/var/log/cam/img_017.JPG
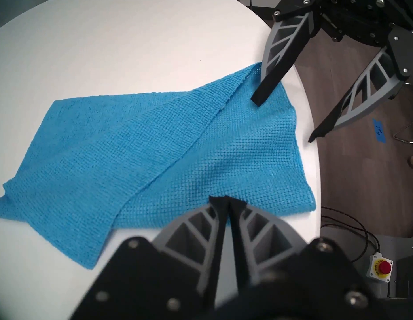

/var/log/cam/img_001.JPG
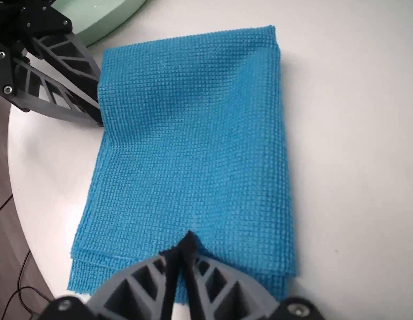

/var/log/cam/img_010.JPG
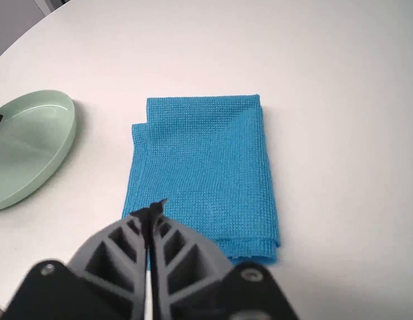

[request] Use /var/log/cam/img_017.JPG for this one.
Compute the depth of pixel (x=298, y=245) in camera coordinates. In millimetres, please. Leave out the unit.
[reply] 73
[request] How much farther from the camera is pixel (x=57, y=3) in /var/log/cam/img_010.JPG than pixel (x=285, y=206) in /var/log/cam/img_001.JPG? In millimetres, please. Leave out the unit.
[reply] 983
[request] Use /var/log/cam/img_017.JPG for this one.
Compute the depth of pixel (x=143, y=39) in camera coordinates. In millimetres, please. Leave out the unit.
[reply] 259
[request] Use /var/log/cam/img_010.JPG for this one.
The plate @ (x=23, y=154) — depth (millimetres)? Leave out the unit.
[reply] 289
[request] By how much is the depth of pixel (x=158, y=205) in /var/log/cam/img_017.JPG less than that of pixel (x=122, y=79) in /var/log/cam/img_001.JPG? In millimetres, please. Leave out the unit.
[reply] 20
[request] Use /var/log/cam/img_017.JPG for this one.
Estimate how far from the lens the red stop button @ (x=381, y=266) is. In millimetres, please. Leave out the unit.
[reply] 551
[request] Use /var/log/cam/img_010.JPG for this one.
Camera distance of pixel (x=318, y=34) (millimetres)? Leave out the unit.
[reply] 329
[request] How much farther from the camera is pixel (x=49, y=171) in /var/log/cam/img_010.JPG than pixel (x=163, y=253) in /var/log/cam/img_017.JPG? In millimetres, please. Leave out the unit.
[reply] 180
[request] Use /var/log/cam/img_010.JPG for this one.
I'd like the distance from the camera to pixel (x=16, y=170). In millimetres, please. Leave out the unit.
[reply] 275
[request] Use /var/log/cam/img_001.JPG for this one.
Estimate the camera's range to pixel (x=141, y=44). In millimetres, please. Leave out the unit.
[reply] 159
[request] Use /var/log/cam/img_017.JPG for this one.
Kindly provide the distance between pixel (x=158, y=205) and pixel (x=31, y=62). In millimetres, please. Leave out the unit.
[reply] 323
